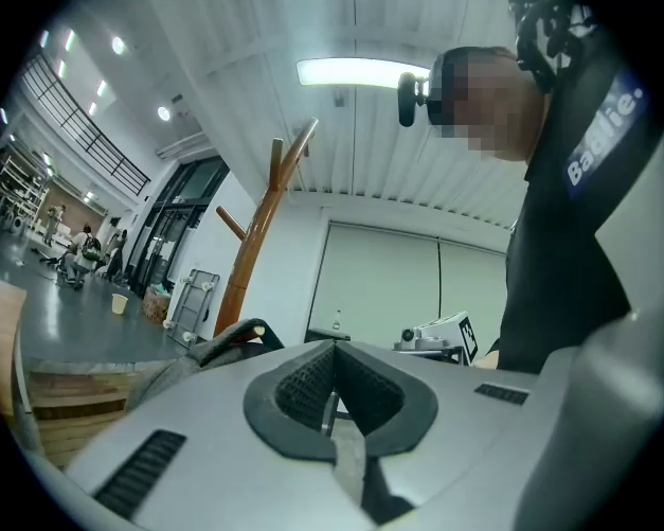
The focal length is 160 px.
lens-to-point at (196,254) distance ... 2.25 m
the point at (450,321) observed depth ... 0.16 m
depth at the point at (305,169) ... 1.97 m
the point at (318,251) z-depth ... 2.21 m
